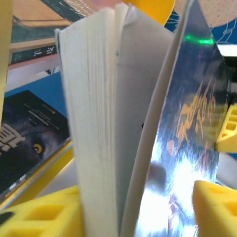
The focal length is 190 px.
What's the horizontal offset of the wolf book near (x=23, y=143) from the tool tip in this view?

Left 21.3 cm

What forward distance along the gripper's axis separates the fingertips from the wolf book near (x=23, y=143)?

Around 21.7 cm

